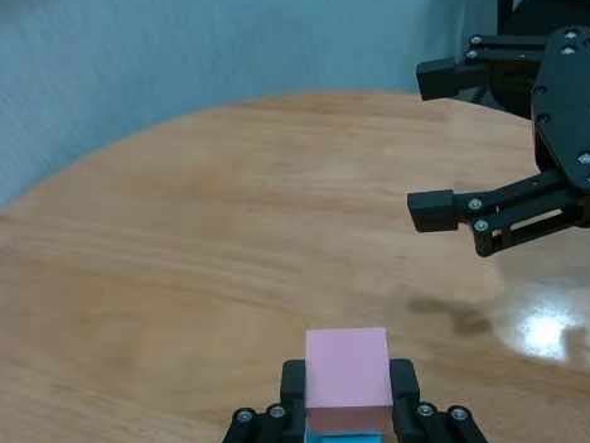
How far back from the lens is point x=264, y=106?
17.9 inches

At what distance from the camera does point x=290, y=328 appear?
11.7 inches

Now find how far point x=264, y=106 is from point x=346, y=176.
4.8 inches

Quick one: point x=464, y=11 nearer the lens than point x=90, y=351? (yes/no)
no

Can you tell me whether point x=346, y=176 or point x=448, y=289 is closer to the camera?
point x=448, y=289

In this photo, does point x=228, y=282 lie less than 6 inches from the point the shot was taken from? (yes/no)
no

